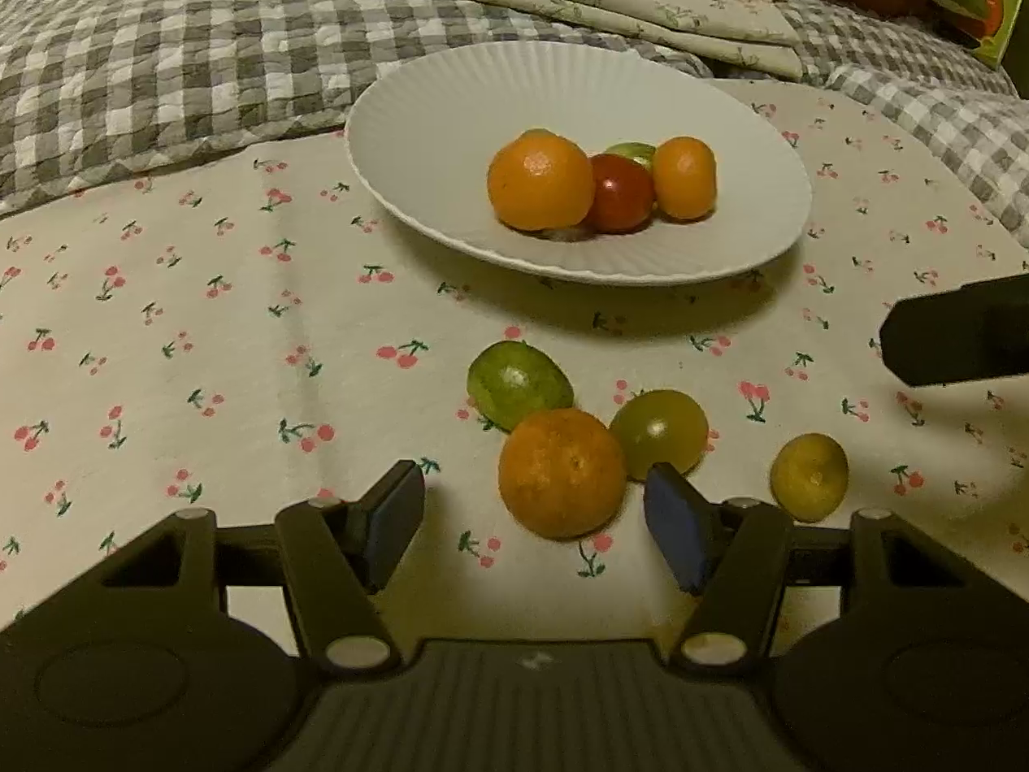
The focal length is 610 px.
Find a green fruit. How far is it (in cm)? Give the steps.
Location: (519, 383)
Edge pixels: (471, 401), (557, 365)
Apparent span = √((557 − 471)² + (401 − 365)²) = 93 px
True span ≈ 2.9 cm
Depth = focal length × true span / apparent span = 610 × 2.9 / 93 = 19.0 cm
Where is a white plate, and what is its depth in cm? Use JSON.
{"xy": [446, 127], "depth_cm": 28.7}
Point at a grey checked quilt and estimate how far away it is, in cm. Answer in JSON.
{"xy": [97, 46], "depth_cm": 25.7}
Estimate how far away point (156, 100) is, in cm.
26.3
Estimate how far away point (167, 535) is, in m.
0.080
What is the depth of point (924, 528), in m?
0.179
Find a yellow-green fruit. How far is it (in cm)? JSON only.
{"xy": [659, 434], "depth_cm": 17.9}
